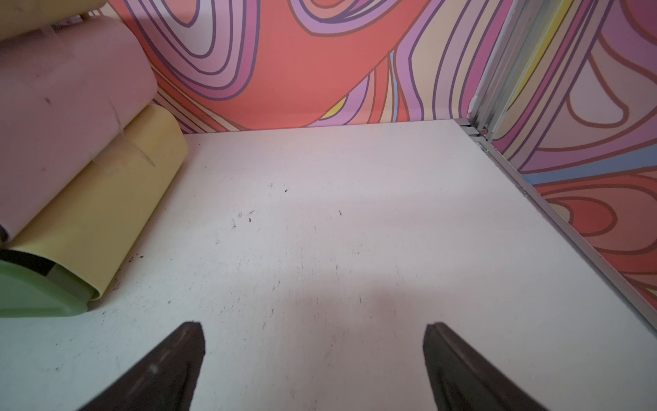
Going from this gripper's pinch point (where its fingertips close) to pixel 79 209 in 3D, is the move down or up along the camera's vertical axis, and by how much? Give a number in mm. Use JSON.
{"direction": "up", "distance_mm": 48}

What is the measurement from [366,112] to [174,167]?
30.6cm

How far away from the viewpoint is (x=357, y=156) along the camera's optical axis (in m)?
0.321

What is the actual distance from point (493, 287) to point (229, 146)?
350 millimetres

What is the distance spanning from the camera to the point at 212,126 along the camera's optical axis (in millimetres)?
409

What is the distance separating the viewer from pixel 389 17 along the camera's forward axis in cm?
33.2

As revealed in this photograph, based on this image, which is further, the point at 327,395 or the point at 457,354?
the point at 327,395

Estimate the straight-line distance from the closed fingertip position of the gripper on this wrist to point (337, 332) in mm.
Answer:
82

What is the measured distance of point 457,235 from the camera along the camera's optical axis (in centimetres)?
22.6

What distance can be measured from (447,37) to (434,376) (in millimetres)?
425

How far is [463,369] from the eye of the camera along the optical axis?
0.070m

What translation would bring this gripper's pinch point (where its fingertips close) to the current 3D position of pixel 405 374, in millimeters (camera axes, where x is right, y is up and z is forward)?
(56, -52, 55)

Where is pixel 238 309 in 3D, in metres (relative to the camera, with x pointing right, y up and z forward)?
(-0.064, -0.076, 0.180)

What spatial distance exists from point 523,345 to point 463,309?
39mm

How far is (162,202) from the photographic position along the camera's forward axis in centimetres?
26.5

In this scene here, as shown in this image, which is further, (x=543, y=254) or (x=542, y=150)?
(x=542, y=150)

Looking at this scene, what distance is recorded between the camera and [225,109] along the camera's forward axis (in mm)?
393

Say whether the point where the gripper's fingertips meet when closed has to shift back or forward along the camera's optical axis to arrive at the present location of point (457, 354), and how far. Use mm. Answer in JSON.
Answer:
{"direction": "back", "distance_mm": 21}

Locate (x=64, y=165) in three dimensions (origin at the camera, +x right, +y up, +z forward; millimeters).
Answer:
(-182, 26, 164)

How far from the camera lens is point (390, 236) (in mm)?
226

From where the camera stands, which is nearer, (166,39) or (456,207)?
(456,207)

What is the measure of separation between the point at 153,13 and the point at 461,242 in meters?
0.471

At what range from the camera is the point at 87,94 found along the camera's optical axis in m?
0.180

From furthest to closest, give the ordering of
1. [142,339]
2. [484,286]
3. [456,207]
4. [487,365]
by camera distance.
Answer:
[456,207] > [484,286] > [142,339] > [487,365]

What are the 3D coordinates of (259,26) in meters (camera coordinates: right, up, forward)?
(-0.086, 0.239, 0.331)

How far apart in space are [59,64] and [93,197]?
91 millimetres

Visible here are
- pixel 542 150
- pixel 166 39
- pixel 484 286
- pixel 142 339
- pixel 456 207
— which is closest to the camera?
pixel 142 339
